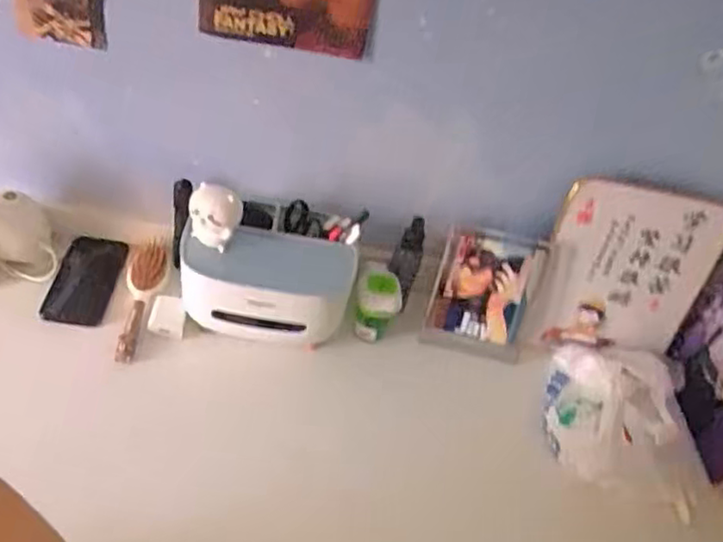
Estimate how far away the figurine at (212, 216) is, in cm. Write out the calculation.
Edges: (229, 188), (201, 243)
Real span ~ 7.2 cm
Span in the image = sqrt((229 - 201)**2 + (243 - 188)**2) = 62 px
Focal length ~ 660 px
Depth = focal length * real span / span in the image = 660 * 7.2 / 62 = 76.6 cm
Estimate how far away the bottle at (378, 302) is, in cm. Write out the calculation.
Edges: (378, 264), (374, 341)
Real span ~ 9.8 cm
Span in the image = sqrt((378 - 374)**2 + (341 - 264)**2) = 77 px
Depth = focal length * real span / span in the image = 660 * 9.8 / 77 = 84.0 cm
